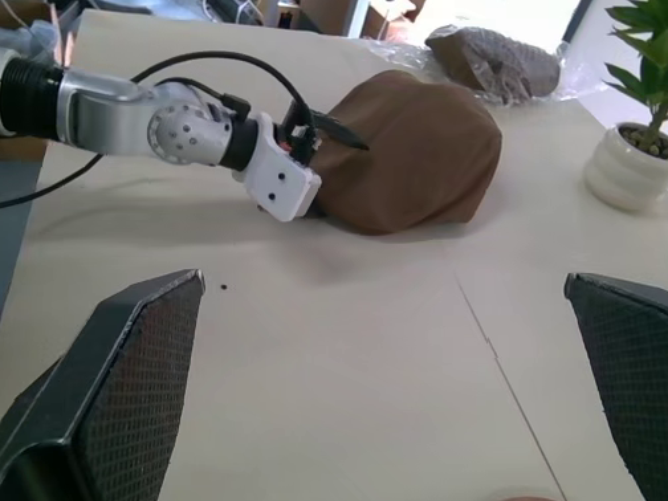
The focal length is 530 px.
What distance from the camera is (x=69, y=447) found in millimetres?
56

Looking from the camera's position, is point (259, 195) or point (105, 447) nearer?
point (105, 447)

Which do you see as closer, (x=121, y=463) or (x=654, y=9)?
(x=121, y=463)

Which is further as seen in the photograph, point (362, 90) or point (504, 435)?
point (362, 90)

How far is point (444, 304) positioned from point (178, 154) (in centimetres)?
26.5

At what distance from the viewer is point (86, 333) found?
6.8cm

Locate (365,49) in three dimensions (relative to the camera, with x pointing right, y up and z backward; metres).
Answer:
(0.049, 0.318, -0.830)

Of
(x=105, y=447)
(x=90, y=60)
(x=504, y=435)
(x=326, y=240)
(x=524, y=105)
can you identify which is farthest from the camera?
(x=524, y=105)

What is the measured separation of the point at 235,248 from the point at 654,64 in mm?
529

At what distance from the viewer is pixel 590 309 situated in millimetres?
99

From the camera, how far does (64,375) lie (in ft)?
0.203

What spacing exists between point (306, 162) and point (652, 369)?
0.355 metres

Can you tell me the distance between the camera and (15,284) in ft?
1.251

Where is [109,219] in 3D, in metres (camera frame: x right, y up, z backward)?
(-0.195, 0.027, -0.446)

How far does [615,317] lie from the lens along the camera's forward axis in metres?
0.089

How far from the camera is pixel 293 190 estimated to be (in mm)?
411

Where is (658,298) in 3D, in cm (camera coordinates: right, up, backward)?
(4.9, -0.7, -8.0)

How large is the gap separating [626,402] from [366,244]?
424mm

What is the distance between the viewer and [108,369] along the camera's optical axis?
0.063 metres

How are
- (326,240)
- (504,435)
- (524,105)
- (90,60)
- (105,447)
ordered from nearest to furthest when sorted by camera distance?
(105,447) → (504,435) → (326,240) → (90,60) → (524,105)

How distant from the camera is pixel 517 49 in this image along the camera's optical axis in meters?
0.794

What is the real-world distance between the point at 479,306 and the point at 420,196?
0.388ft

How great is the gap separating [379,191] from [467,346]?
16.4 centimetres
